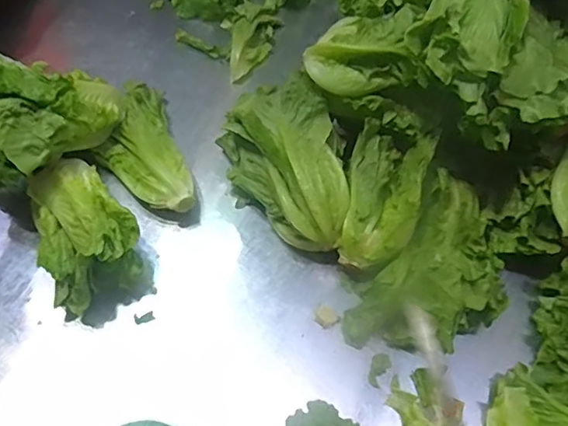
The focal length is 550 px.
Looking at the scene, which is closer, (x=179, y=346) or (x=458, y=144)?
(x=179, y=346)

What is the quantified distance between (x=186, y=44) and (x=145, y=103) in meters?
0.154

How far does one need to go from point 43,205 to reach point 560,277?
516 mm

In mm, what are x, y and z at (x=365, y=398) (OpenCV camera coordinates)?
(74, 169, 500)

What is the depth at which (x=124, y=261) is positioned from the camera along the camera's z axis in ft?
1.672

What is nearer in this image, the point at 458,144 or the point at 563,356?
the point at 563,356

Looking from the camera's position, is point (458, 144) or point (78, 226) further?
point (458, 144)

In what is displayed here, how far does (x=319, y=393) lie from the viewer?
0.505 metres

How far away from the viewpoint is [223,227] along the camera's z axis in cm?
59.6

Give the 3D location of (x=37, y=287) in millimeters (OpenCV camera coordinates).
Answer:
(-237, 71, 528)

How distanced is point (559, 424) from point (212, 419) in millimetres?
304

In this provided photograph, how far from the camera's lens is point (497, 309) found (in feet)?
1.722

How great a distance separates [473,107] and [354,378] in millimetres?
273

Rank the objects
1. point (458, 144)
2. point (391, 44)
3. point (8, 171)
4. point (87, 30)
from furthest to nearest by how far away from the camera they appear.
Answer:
point (87, 30) > point (458, 144) > point (391, 44) > point (8, 171)

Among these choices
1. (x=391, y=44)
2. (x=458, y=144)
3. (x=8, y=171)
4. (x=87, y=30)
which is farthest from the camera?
(x=87, y=30)

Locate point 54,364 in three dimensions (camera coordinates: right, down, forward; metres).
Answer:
(-0.211, 0.140, 0.504)

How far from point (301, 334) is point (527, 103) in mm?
309

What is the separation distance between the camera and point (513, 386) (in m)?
0.489

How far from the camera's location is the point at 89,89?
1.943ft

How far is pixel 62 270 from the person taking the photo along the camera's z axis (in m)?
0.497

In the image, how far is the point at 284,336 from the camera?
0.535 m

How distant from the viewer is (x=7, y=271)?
53.4 cm

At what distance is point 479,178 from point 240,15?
15.47 inches
